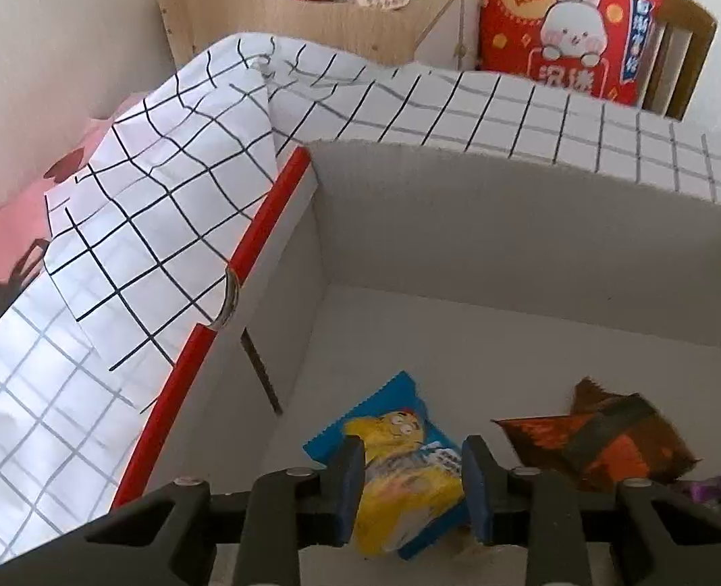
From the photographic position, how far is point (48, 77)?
43.8cm

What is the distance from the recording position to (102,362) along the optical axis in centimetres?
30.2

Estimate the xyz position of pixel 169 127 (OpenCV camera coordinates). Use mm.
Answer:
(-180, -155, 431)

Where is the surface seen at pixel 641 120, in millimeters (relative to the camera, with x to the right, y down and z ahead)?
(279, -182, 436)

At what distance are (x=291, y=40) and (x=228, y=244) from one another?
26.6 centimetres

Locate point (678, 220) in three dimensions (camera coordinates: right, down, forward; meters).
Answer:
(0.160, -0.040, 0.219)

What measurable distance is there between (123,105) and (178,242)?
0.307 metres

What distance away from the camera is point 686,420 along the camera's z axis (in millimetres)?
241

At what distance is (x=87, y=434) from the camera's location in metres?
0.271

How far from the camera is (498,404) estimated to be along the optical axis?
0.864ft

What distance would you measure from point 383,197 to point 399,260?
45 mm

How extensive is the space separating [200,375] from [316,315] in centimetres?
13.5

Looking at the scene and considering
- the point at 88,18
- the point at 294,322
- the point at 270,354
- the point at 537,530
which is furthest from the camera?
the point at 88,18

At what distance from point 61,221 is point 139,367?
0.532 feet

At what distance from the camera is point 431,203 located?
0.858 feet

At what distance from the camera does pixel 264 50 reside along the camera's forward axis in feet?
1.560

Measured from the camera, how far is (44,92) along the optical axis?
441 mm

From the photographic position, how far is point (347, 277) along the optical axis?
315 millimetres

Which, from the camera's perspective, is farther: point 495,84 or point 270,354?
point 495,84

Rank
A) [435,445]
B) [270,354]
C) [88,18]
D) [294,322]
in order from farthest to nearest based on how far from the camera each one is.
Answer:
[88,18]
[294,322]
[270,354]
[435,445]

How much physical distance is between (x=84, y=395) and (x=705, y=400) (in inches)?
15.25

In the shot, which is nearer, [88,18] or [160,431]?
[160,431]

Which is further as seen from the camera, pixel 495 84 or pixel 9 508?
pixel 495 84
